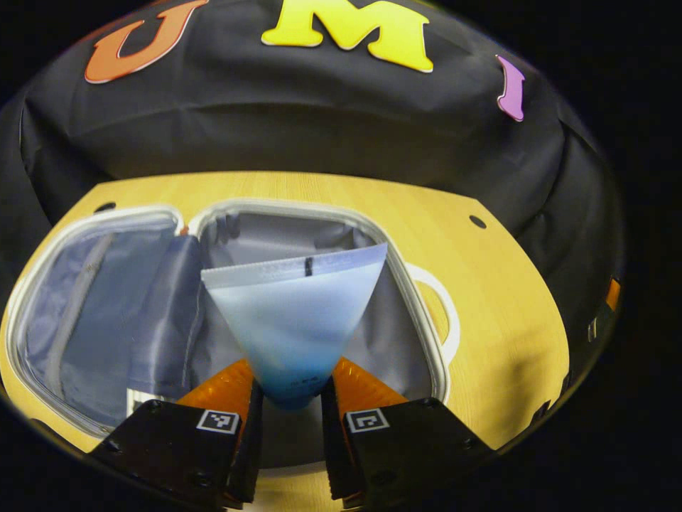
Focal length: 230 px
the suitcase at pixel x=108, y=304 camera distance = 11.1 cm
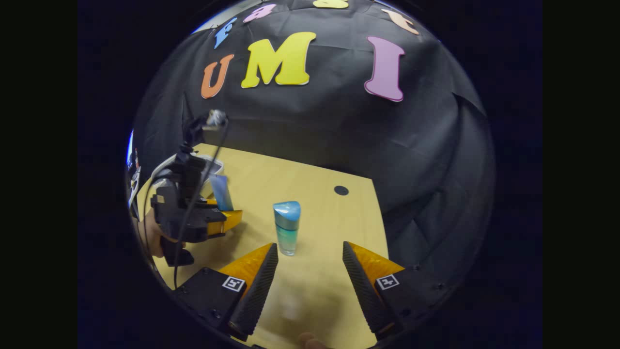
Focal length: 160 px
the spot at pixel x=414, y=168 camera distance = 60.8 cm
